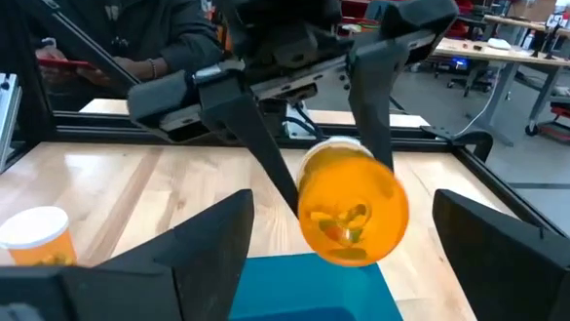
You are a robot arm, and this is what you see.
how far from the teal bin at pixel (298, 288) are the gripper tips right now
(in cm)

roughly 20.6 cm

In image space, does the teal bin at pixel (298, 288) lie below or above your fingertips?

The teal bin at pixel (298, 288) appears below the fingertips in the photo.

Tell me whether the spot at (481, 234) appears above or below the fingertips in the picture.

In the picture, the spot at (481, 234) is below the fingertips.

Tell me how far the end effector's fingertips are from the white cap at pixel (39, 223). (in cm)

The white cap at pixel (39, 223) is 29.5 cm away.

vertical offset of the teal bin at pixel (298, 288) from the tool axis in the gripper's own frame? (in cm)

The up/down move of the end effector in its own frame that lines it up with the teal bin at pixel (298, 288) is 16.3 cm down.

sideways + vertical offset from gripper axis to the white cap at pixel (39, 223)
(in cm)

The sideways and vertical offset from the gripper's axis to the white cap at pixel (39, 223) is 24.4 cm left and 10.0 cm down.

